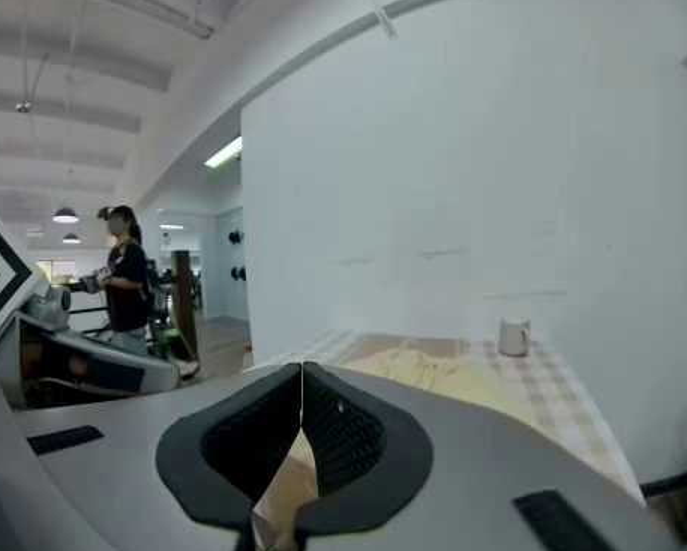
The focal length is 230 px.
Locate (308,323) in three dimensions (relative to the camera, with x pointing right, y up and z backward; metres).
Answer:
(-0.158, -0.223, -1.031)

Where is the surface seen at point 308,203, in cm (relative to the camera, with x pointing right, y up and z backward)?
(-15.3, 32.5, -97.9)

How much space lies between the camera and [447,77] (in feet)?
2.086

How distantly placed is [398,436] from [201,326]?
15.447ft

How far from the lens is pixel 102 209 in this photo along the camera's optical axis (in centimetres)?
98.8

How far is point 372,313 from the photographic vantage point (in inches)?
34.43

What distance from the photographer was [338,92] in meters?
0.847

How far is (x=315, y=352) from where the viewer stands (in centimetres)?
72.2

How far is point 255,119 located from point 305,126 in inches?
17.47

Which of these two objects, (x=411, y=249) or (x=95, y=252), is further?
(x=95, y=252)

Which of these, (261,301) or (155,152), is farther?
(155,152)

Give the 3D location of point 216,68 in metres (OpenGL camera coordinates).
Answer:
(-0.997, 1.758, -1.263)

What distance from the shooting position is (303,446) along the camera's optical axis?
12.39 inches

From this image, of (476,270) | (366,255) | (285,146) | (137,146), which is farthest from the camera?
(137,146)

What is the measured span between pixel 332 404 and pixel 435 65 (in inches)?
41.99

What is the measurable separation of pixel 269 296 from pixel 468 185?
1008 millimetres

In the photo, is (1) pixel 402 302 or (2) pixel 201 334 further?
(2) pixel 201 334

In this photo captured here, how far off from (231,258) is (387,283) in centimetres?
428.1

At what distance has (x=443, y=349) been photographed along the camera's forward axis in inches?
26.49

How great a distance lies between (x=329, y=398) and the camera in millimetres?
87

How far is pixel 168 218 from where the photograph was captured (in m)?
3.741

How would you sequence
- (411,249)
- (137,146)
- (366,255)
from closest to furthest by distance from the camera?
(411,249) < (366,255) < (137,146)

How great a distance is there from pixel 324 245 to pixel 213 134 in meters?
1.439
